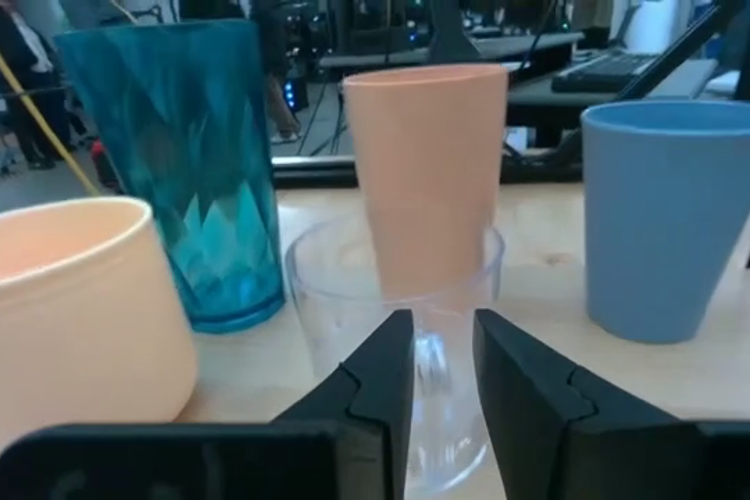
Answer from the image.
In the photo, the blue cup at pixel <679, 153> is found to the right of the gripper.
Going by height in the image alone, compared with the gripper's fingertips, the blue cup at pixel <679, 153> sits higher.
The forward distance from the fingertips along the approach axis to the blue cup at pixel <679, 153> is 8.0 centimeters.
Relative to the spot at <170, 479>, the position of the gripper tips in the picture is higher.
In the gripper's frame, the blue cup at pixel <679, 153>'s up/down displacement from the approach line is 3.3 centimeters up.
